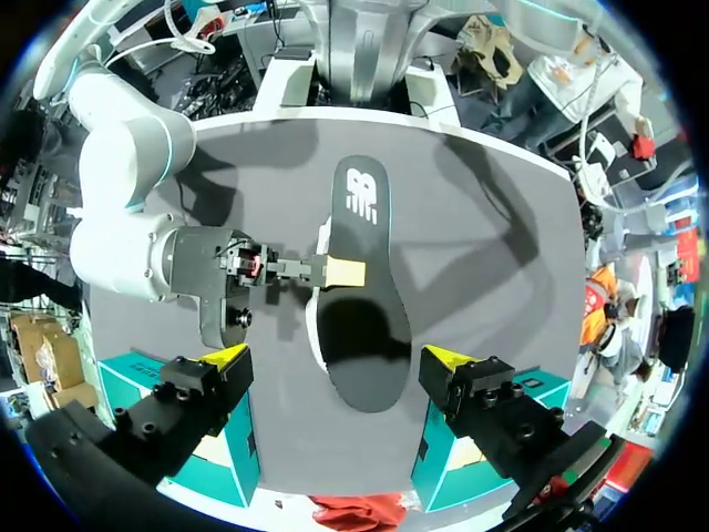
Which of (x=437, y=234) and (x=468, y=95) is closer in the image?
(x=437, y=234)

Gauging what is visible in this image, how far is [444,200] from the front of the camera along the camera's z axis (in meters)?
0.477

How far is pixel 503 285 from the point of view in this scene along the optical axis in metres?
0.467

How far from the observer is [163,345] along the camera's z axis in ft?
1.351

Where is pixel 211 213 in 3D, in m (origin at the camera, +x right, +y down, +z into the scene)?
(-0.299, -0.114, 0.448)

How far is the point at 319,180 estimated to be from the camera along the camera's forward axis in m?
0.466

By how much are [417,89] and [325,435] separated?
1.223 metres

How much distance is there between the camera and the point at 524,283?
1.547 feet

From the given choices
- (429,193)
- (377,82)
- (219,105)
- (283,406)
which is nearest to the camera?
(283,406)

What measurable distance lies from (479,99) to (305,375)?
87.40 inches

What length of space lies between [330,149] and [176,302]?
0.489 metres

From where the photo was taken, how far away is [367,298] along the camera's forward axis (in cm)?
21.5

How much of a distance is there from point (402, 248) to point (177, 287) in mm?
396

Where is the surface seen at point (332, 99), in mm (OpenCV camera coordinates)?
(-55, -673, 778)

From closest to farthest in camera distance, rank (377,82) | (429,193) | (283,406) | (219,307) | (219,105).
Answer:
1. (219,307)
2. (283,406)
3. (429,193)
4. (377,82)
5. (219,105)

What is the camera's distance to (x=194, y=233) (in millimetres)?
178

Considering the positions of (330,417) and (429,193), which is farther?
(429,193)

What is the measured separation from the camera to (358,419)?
0.425 meters

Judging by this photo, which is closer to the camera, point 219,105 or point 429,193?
point 429,193

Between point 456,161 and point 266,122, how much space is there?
0.477 metres

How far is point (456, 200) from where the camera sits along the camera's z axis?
18.83 inches

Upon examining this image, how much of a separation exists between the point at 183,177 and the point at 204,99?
4.541 ft

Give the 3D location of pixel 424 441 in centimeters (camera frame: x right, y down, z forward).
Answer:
(18.0, 40.6, 40.5)
